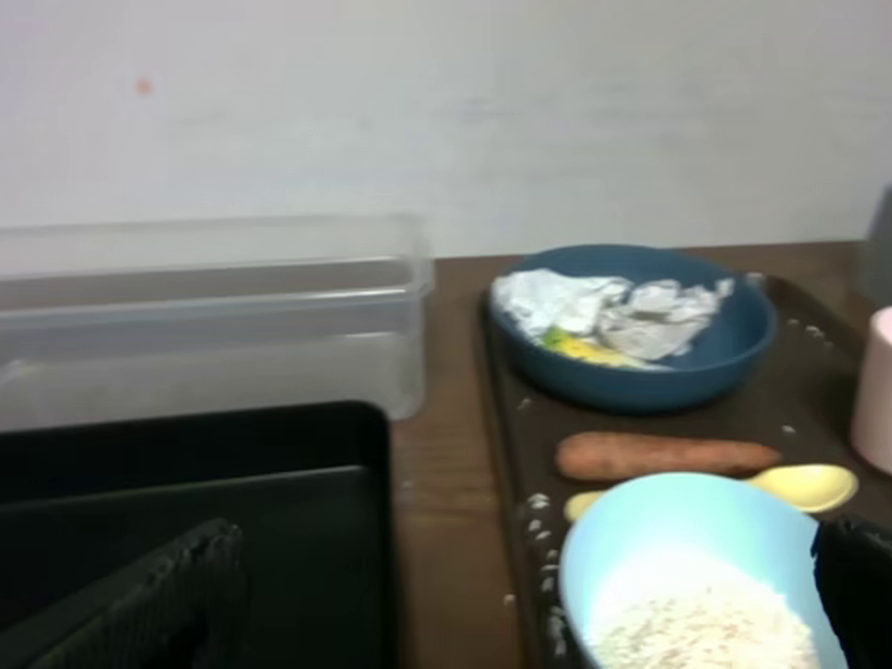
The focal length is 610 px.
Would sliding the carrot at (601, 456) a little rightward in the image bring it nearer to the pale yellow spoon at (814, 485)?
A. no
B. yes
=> B.
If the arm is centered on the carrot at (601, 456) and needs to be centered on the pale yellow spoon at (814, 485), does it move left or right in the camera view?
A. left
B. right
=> B.
